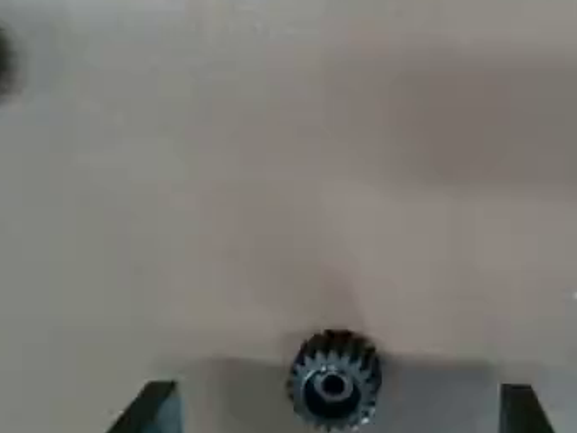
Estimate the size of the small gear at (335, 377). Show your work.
True size ≈ 2.2 cm
Edge pixels: (323, 428), (346, 332)
Apparent size = √((346 - 323)² + (428 - 332)²) = 99 px
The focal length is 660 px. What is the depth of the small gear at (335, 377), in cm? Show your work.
Depth = focal length × true size / apparent size = 660 × 2.2 / 99 = 14.7 cm
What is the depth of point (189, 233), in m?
0.157
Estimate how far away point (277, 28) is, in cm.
14.5
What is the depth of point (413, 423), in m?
0.163
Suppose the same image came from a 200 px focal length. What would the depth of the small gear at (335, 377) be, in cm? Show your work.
Depth = focal length × true size / apparent size = 200 × 2.2 / 99 = 4.4 cm
